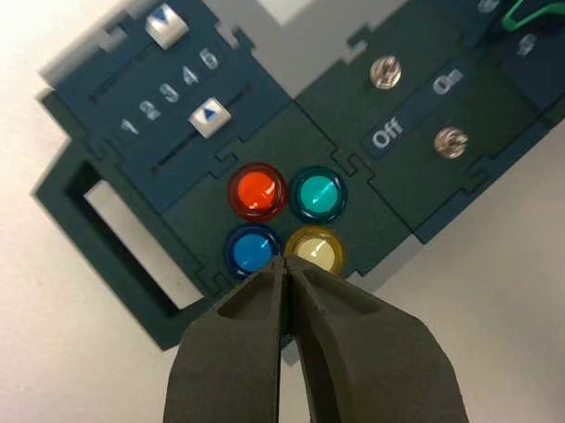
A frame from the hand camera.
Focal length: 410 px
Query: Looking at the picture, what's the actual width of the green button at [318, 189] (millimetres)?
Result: Roughly 21 millimetres.
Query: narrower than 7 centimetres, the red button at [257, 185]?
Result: Yes.
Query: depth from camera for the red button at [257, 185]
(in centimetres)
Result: Roughly 21.7 centimetres.
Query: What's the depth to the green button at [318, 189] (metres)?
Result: Roughly 0.217 metres.
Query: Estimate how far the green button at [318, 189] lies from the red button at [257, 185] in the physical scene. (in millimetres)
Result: Roughly 32 millimetres.
